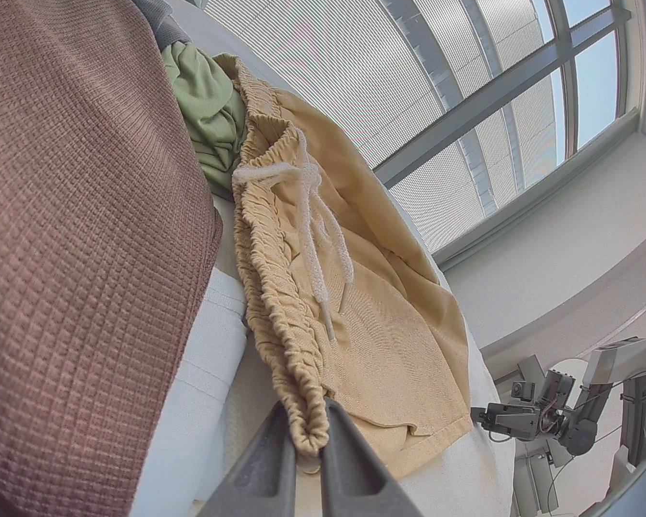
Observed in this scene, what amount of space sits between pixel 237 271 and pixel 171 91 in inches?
3.87

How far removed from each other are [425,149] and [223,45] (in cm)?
127.0

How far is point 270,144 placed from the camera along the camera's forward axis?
14.8 cm

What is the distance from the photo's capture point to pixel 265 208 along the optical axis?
0.121 m

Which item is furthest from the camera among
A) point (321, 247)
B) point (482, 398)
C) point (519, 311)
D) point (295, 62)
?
point (519, 311)

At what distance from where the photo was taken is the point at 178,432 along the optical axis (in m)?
0.051

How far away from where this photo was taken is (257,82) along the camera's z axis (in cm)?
16.7

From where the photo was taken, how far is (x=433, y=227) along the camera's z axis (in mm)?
1918

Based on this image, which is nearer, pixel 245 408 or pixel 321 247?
pixel 245 408

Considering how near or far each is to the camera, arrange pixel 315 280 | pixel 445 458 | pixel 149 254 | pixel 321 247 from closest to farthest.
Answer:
pixel 149 254
pixel 315 280
pixel 321 247
pixel 445 458

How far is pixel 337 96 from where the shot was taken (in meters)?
1.097

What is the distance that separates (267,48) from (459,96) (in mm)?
1094

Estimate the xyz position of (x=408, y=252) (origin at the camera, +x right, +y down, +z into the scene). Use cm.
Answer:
(9.6, -0.7, 27.7)

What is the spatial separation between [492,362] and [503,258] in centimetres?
106.6

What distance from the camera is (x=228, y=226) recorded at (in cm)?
12.8

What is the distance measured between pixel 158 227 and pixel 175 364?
0.134 feet

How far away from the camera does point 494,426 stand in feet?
1.031

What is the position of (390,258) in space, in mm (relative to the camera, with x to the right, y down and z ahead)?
(77, -1, 282)

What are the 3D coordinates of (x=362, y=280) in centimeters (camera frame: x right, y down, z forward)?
(3.5, 1.9, 21.7)

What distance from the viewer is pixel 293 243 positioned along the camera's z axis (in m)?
0.122
